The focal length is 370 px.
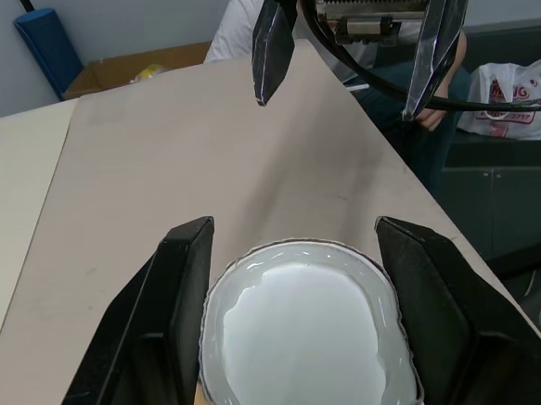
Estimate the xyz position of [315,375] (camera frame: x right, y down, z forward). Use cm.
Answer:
(0.9, 3.6, 7.4)

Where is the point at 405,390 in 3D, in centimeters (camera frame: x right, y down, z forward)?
(2.7, 3.8, 7.3)

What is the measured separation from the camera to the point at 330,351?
3.06 inches

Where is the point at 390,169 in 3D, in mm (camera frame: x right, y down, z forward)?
(120, -34, 370)

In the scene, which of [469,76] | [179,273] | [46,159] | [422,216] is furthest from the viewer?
[469,76]

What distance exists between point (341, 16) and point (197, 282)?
0.162 m

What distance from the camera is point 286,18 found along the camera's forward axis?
0.175 meters

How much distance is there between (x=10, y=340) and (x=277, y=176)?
0.924 ft

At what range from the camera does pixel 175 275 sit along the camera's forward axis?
0.075 meters

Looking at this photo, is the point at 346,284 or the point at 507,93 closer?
the point at 346,284

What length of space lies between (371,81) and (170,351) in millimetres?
217

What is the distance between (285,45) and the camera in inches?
6.83

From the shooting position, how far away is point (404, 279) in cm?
8.6

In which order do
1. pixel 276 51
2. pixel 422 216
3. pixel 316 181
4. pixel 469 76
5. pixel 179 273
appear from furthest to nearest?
pixel 469 76
pixel 316 181
pixel 422 216
pixel 276 51
pixel 179 273

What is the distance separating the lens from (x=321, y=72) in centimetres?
53.7

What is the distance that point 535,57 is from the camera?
1049 mm

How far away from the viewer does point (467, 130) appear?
117.9 centimetres

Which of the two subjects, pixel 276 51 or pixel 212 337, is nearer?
pixel 212 337

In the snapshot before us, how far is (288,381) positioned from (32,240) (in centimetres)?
39.8

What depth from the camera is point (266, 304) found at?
0.085m

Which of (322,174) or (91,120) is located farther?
(91,120)

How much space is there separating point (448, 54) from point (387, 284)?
0.310 ft

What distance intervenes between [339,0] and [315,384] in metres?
0.178
